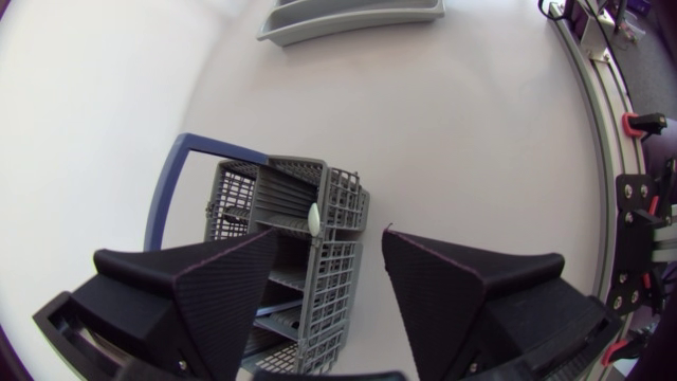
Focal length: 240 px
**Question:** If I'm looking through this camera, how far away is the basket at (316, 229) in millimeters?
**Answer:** 175 millimeters

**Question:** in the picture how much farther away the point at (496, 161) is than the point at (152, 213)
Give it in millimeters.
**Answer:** 94 millimeters

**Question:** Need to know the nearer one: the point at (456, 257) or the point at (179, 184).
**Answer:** The point at (456, 257)

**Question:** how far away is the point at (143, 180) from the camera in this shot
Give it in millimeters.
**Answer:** 506 millimeters

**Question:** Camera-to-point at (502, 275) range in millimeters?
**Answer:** 40 millimeters

